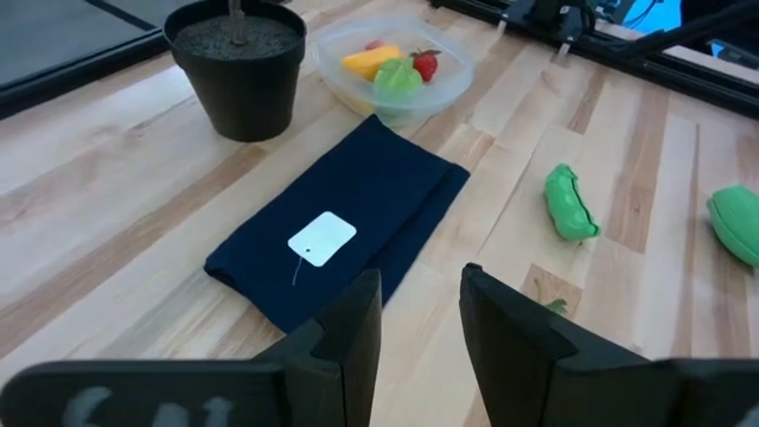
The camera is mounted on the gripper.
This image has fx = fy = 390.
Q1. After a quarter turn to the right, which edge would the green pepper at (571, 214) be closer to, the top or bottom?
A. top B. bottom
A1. B. bottom

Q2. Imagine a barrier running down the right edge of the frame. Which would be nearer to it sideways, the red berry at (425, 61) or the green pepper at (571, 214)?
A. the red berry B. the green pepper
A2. B. the green pepper

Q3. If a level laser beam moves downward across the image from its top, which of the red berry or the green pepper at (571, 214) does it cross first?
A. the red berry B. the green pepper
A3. A. the red berry

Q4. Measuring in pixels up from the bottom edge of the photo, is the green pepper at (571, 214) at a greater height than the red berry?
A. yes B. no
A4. B. no

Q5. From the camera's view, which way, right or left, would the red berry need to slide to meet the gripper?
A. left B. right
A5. A. left

